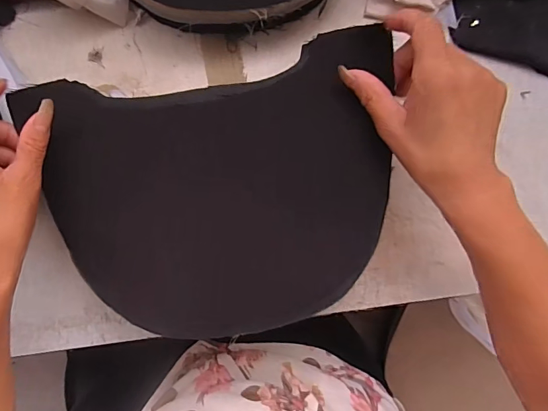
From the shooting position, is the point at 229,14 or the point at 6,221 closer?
the point at 6,221

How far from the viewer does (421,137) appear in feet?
0.964

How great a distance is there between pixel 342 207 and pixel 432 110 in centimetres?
8.7

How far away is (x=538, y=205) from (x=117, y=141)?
1.227ft

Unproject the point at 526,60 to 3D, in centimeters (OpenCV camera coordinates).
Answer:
(23.5, -14.0, 43.0)

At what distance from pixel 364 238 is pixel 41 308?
0.274 meters

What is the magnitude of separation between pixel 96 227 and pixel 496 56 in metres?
0.399

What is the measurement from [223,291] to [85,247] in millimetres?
108

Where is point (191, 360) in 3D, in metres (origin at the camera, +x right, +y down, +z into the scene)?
(-0.094, 0.170, 0.464)

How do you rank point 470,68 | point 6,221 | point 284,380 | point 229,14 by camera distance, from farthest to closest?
point 284,380 → point 229,14 → point 470,68 → point 6,221

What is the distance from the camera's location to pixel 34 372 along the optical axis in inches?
28.64

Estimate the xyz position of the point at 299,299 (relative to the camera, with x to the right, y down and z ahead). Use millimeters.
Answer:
(16, 67, 315)

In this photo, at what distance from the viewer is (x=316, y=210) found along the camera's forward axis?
32.0cm

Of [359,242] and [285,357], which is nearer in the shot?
[359,242]

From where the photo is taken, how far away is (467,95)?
0.919 ft

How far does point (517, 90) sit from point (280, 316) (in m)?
0.314

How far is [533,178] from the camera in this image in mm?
424

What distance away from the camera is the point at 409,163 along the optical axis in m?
0.304

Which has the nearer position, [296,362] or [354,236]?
[354,236]

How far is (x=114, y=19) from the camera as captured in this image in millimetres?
362

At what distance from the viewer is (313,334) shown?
48.3 centimetres

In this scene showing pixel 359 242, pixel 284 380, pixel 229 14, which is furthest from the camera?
pixel 284 380

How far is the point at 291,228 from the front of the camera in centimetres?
32.1
